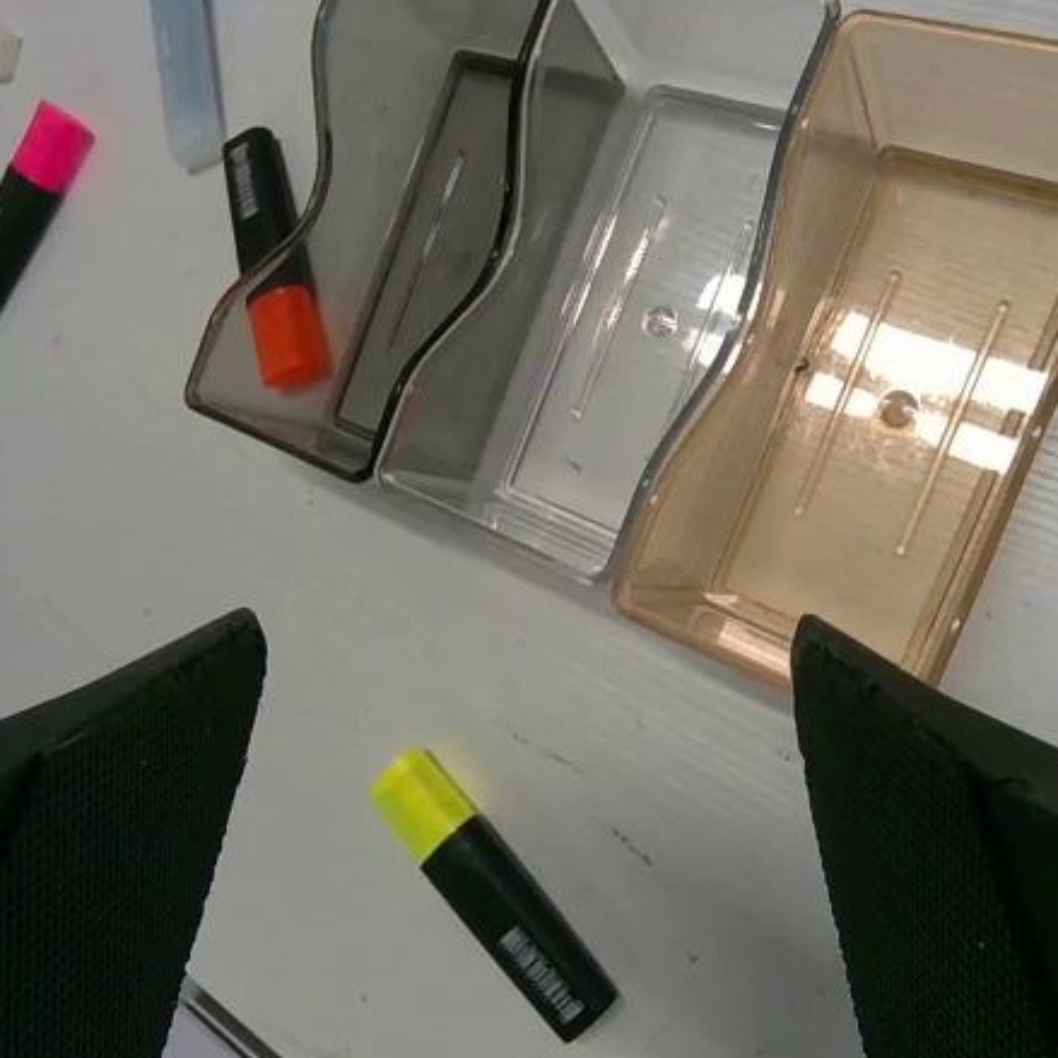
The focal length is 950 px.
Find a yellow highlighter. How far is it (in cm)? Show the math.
Pixel: (495, 895)
Opposite edges: (391, 766), (597, 1024)
Size in pixels = √((597 - 391)² + (1024 - 766)²) = 330 px
Physical size ≈ 10.7 cm
Distance from the camera = focal length × physical size / size in pixels = 950 × 10.7 / 330 = 30.8 cm
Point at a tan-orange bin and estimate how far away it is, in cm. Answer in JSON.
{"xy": [926, 360], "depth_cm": 27.6}
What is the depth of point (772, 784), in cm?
28.7
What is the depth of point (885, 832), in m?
0.106
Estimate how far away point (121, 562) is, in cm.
40.4
